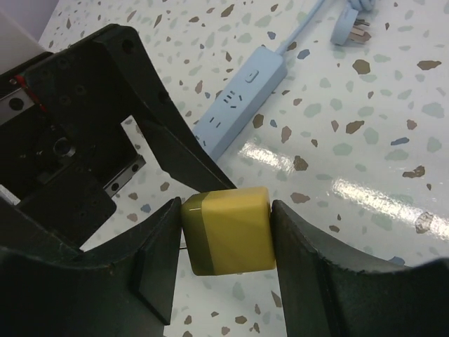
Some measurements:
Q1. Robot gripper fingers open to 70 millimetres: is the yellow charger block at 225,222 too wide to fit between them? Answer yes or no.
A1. no

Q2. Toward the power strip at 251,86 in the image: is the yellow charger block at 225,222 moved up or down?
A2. up

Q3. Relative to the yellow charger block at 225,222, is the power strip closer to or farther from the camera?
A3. farther

